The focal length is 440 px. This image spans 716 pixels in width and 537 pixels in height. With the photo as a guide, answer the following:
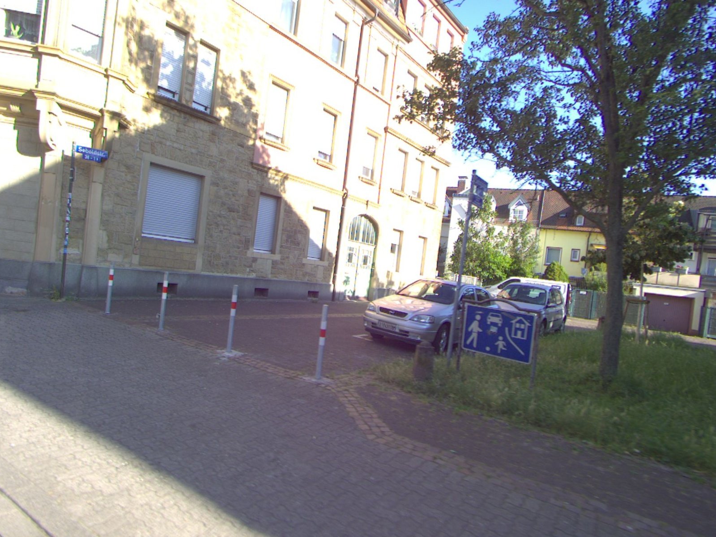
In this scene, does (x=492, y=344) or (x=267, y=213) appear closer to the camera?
(x=492, y=344)

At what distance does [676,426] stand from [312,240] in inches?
473

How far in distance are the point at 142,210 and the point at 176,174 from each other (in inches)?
55.0

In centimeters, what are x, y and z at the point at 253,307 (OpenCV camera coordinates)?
(-296, 106, 1225)

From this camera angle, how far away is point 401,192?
1951 cm

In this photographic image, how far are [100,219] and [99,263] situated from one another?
0.98m

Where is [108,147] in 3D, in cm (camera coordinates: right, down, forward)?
(-552, -257, 961)

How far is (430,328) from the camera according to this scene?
8.38 meters

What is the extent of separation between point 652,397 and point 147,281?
35.9 ft

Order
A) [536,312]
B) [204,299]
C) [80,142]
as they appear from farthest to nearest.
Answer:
[536,312]
[204,299]
[80,142]

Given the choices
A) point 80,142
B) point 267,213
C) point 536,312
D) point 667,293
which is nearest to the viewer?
point 80,142

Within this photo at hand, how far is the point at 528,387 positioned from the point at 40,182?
10247 mm

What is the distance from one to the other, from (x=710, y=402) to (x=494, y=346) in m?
3.51

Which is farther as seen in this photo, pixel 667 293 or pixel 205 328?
pixel 667 293

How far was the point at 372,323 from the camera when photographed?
351 inches

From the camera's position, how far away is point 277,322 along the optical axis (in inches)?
407

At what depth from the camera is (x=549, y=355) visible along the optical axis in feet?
33.5

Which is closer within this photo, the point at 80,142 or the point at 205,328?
the point at 205,328

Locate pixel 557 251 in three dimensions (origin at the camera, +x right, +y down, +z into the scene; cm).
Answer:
(1583, -129, 3597)

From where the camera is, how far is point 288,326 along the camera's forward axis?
33.0 feet

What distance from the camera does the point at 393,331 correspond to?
8542 millimetres

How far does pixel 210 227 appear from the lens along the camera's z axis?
12377 millimetres

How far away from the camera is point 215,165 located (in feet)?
40.3
